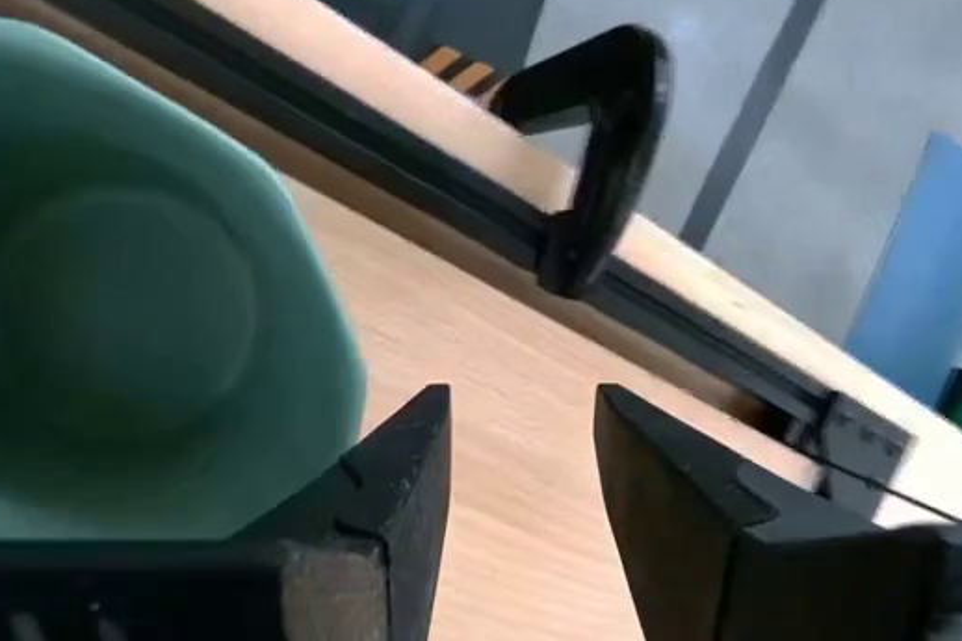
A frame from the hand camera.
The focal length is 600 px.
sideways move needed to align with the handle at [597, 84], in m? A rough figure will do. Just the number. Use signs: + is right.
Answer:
+0.04
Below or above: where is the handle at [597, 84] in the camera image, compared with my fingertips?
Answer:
above
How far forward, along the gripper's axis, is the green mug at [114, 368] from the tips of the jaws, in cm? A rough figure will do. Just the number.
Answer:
4
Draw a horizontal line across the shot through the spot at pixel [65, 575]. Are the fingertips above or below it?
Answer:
above
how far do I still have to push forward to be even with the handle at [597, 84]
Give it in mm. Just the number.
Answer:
142
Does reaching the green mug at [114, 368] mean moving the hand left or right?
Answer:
left
